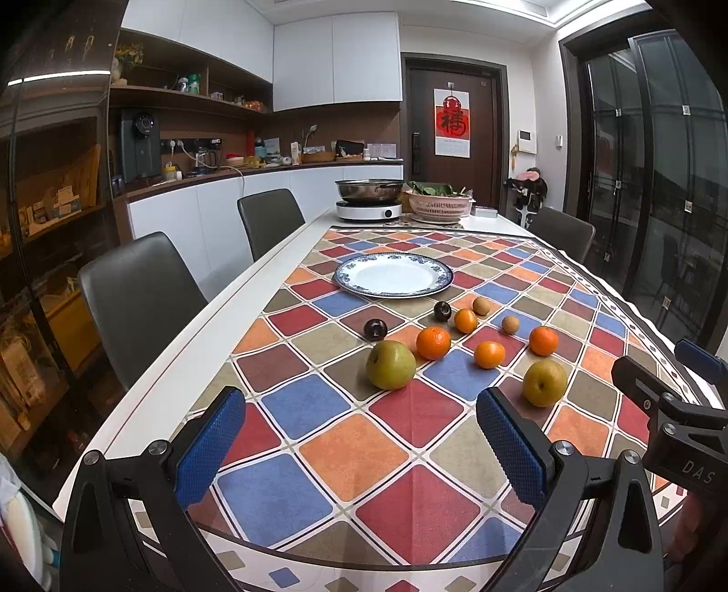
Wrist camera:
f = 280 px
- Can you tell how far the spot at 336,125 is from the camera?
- 1959 millimetres
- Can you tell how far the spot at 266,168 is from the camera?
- 1579 millimetres
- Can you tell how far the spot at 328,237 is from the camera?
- 778 millimetres
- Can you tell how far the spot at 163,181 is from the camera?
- 1074 millimetres
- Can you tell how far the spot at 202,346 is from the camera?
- 334 millimetres
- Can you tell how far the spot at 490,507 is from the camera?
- 151 millimetres
